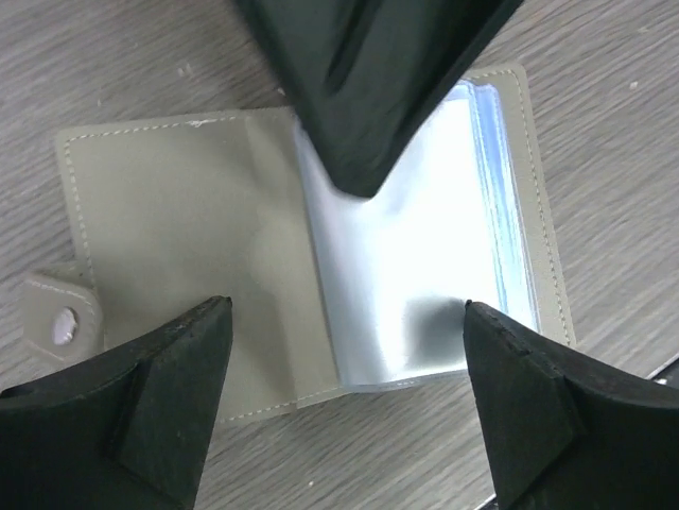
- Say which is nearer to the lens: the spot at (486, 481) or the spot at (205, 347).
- The spot at (205, 347).
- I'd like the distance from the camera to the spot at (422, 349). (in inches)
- 5.8 in.
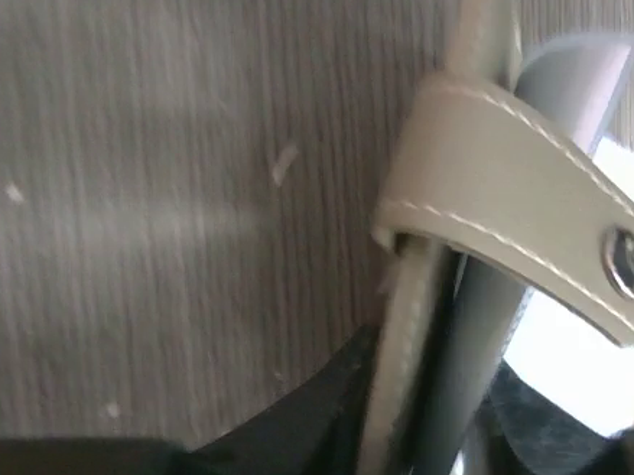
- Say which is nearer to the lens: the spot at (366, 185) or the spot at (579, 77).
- The spot at (579, 77).
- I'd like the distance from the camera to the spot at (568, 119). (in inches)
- 3.2 in.
